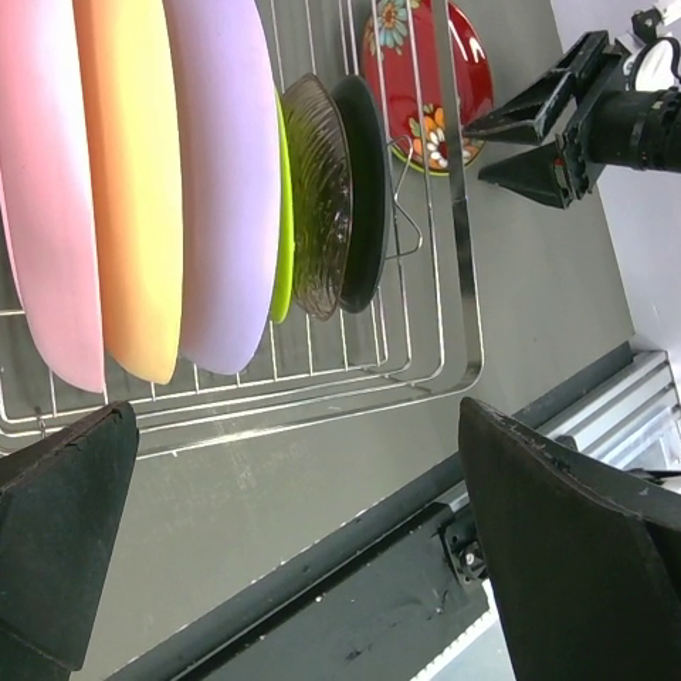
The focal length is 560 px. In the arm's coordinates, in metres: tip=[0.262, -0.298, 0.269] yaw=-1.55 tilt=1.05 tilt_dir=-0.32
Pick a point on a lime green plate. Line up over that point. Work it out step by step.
Lime green plate: at (288, 275)
Going straight down, the gripper lands at: (110, 401)
Error right in the image ≈ 0.062 m
Error up in the image ≈ 0.066 m
Image right, in the arm's axes = (cos(yaw), sin(yaw)) = (cos(-1.55), sin(-1.55)) = (0.021, -1.000)
Image up, in the arm's axes = (-sin(yaw), cos(yaw)) = (1.000, 0.021)
Move = error right · image right + error up · image up = 0.062 · (0.021, -1.000) + 0.066 · (1.000, 0.021) = (0.067, -0.061) m
Goal = tip + move = (0.262, -0.298) + (0.067, -0.061) = (0.329, -0.359) m
Distance to move = √(0.067² + (-0.061)²) = 0.091 m
Already lined up (within 0.02 m)? 0.091 ≥ 0.02, so no
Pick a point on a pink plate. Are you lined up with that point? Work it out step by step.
Pink plate: at (33, 56)
Going straight down, the gripper lands at: (110, 401)
Error right in the image ≈ -0.066 m
Error up in the image ≈ 0.107 m
Image right, in the arm's axes = (cos(yaw), sin(yaw)) = (cos(-1.55), sin(-1.55)) = (0.021, -1.000)
Image up, in the arm's axes = (-sin(yaw), cos(yaw)) = (1.000, 0.021)
Move = error right · image right + error up · image up = -0.066 · (0.021, -1.000) + 0.107 · (1.000, 0.021) = (0.106, 0.068) m
Goal = tip + move = (0.262, -0.298) + (0.106, 0.068) = (0.368, -0.230) m
Distance to move = √(0.106² + 0.068²) = 0.126 m
Lined up (within 0.02 m)? 0.126 ≥ 0.02, so no
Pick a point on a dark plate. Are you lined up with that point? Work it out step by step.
Dark plate: at (373, 205)
Going straight down, the gripper lands at: (110, 401)
Error right in the image ≈ 0.109 m
Error up in the image ≈ 0.108 m
Image right, in the arm's axes = (cos(yaw), sin(yaw)) = (cos(-1.55), sin(-1.55)) = (0.021, -1.000)
Image up, in the arm's axes = (-sin(yaw), cos(yaw)) = (1.000, 0.021)
Move = error right · image right + error up · image up = 0.109 · (0.021, -1.000) + 0.108 · (1.000, 0.021) = (0.110, -0.107) m
Goal = tip + move = (0.262, -0.298) + (0.110, -0.107) = (0.372, -0.405) m
Distance to move = √(0.110² + (-0.107)²) = 0.153 m
Lined up (within 0.02 m)? 0.153 ≥ 0.02, so no
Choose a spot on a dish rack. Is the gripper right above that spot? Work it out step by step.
Dish rack: at (383, 358)
Going straight down, the gripper lands at: (110, 401)
Error right in the image ≈ 0.226 m
Error up in the image ≈ 0.034 m
Image right, in the arm's axes = (cos(yaw), sin(yaw)) = (cos(-1.55), sin(-1.55)) = (0.021, -1.000)
Image up, in the arm's axes = (-sin(yaw), cos(yaw)) = (1.000, 0.021)
Move = error right · image right + error up · image up = 0.226 · (0.021, -1.000) + 0.034 · (1.000, 0.021) = (0.039, -0.225) m
Goal = tip + move = (0.262, -0.298) + (0.039, -0.225) = (0.301, -0.523) m
Distance to move = √(0.039² + (-0.225)²) = 0.228 m
Lined up (within 0.02 m)? 0.228 ≥ 0.02, so no
